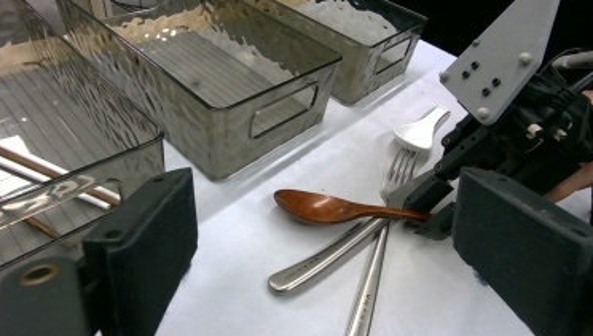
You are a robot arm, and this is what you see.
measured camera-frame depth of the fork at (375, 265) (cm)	25.7
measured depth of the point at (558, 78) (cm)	20.1
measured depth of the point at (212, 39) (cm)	44.7
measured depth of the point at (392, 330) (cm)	22.9
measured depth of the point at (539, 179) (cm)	21.2
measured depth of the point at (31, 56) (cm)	35.3
